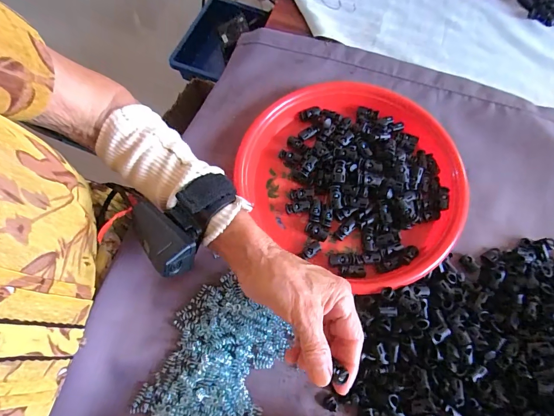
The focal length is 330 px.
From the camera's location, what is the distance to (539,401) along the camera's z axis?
0.276 metres

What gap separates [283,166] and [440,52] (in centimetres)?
29.6

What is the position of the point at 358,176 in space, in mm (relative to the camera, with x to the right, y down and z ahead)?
(92, -35, 378)

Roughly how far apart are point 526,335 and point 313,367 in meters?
0.216

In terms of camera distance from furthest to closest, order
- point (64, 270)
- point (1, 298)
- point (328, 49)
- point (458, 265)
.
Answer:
point (328, 49) → point (458, 265) → point (64, 270) → point (1, 298)

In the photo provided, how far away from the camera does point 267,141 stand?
1.378ft

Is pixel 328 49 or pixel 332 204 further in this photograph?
pixel 328 49

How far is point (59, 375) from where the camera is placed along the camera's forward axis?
0.843 ft

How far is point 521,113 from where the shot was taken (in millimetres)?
430

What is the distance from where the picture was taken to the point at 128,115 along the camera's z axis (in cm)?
30.0

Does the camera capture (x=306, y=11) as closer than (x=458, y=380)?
No

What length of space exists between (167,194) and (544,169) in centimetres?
42.8

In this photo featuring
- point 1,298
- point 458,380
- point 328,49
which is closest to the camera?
point 1,298

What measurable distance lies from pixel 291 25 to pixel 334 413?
1.657 ft

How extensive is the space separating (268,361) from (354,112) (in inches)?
12.50

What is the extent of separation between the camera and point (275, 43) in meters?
0.484

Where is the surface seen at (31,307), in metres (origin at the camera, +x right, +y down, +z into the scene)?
(-0.170, 0.069, 0.233)

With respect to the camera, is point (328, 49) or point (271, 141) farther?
point (328, 49)

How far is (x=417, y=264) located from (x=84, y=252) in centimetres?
31.6

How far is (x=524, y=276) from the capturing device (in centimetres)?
34.2

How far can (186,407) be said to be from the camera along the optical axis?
0.996 ft

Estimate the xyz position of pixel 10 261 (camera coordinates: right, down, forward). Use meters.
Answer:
(-0.172, 0.035, 0.217)

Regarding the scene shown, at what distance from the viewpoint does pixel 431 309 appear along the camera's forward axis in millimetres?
330
